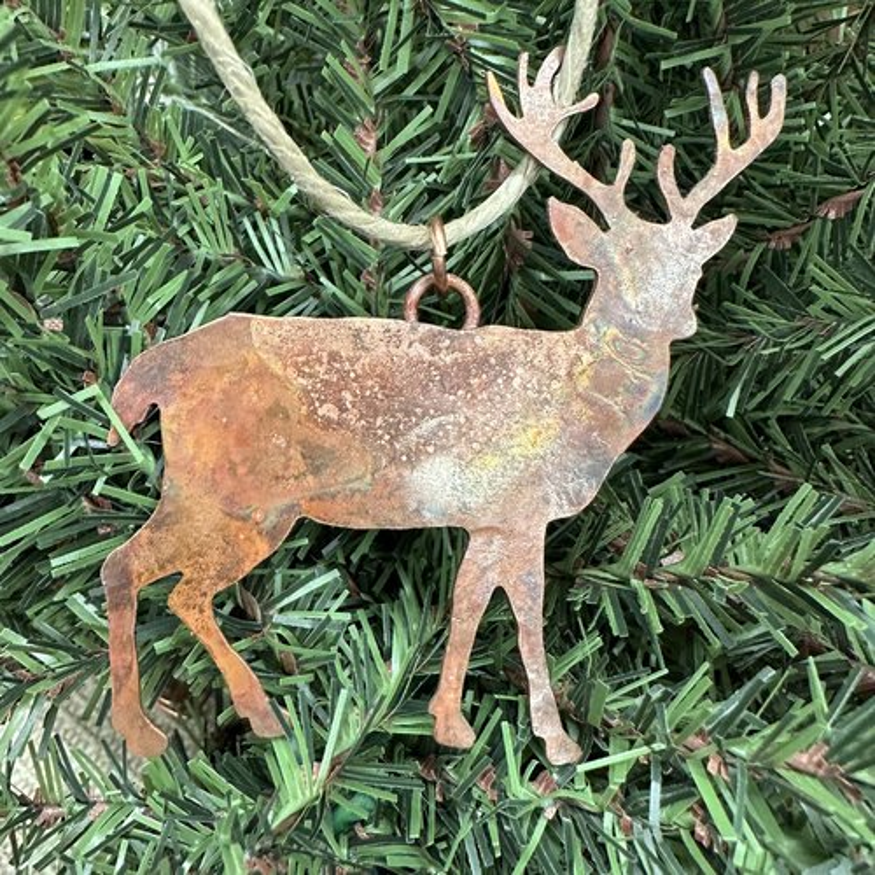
**Question:** Give me a length estimate for the deer ornament. (in m) Answer in JSON.
**Answer:** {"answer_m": 0.094}

**Question:** Along the viewing direction, how far away is the deer ornament (m)? Answer in JSON.
**Answer:** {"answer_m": 0.160}

